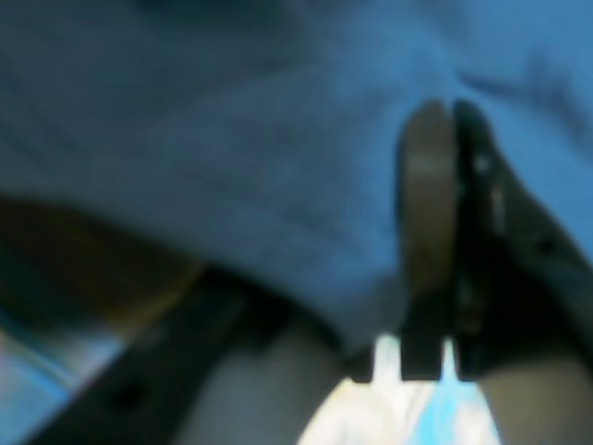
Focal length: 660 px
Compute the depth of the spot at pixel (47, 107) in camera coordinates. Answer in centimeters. 13.9 cm.
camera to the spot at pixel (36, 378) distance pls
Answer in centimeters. 15.4 cm.
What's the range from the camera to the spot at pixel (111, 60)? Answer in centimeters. 14.3 cm.
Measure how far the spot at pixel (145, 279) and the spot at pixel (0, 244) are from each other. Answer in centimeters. 3.0 cm.
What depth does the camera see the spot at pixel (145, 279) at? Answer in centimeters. 16.2 cm.
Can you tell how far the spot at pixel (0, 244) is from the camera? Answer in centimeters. 15.0 cm.
